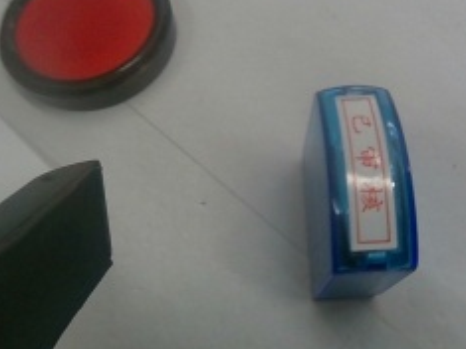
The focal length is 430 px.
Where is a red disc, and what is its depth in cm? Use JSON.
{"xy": [88, 18], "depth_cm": 17.3}
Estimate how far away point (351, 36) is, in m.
0.182
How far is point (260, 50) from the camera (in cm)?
18.0
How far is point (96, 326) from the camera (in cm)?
14.0
